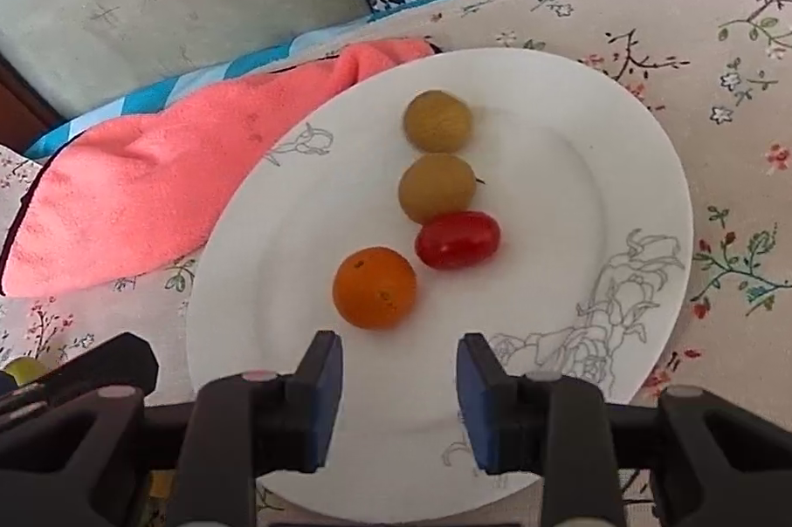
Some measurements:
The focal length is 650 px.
Q1. To get to the pink towel at (158, 185), must the red cherry tomato at (457, 240) move right or left in the picture?
A1. Left

Q2. In the photo, is the white plate at (612, 167) further right or further left than the longan?
A2. Right

Q3. If the gripper fingers can only open to 0.38 inches, is the red cherry tomato at (457, 240) too wide to fit between them? True or false?
A3. True

Q4. To reach where the white plate at (612, 167) sits, must the pink towel at (158, 185) move closer to the camera or farther from the camera?
A4. Closer

Q5. So the gripper opens to 2 inches. Is the longan narrow enough for it? True or false?
A5. True

Q6. If the red cherry tomato at (457, 240) stays put, does the pink towel at (158, 185) need a nudge closer to the camera or farther from the camera to meet it?
A6. Closer

